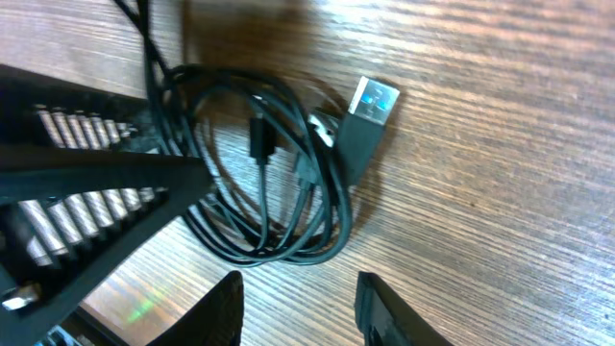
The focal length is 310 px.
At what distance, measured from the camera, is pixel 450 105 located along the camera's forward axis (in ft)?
0.325

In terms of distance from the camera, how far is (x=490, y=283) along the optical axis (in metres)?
0.115

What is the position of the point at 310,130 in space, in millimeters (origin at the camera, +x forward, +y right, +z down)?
(118, 2, -16)

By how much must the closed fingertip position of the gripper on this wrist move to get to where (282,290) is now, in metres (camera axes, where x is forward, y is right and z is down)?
(0.080, -0.012, 0.032)

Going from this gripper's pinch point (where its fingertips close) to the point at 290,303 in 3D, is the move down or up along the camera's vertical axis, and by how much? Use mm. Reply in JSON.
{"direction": "down", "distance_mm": 39}

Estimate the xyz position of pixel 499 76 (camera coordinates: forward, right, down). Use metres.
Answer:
(0.090, 0.057, -0.028)

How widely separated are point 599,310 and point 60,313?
0.567 ft

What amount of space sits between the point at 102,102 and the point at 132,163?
62 mm

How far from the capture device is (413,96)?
4.07 inches

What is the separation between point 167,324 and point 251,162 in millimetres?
204

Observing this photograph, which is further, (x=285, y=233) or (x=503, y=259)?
(x=285, y=233)

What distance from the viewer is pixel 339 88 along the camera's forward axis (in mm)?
115

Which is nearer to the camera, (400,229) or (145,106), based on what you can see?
(400,229)

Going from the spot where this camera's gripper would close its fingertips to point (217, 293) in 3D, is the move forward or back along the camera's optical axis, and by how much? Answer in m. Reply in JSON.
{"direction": "back", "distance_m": 0.019}

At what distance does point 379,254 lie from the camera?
134 mm

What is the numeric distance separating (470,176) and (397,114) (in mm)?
32

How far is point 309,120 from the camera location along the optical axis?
121 mm

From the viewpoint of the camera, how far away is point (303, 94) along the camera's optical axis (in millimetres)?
123

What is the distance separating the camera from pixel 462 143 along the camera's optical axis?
102 millimetres

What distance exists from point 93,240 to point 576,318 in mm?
165

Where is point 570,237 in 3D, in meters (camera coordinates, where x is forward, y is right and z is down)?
(0.097, 0.084, 0.021)

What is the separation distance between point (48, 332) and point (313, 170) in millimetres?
100

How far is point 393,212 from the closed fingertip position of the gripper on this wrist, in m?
0.049

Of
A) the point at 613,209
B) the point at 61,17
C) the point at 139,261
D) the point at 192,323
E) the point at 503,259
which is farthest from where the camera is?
the point at 139,261

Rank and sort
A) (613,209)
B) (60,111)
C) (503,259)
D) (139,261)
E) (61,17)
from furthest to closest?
(139,261), (61,17), (60,111), (503,259), (613,209)

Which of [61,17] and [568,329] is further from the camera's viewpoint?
[61,17]

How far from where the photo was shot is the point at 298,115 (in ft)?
0.391
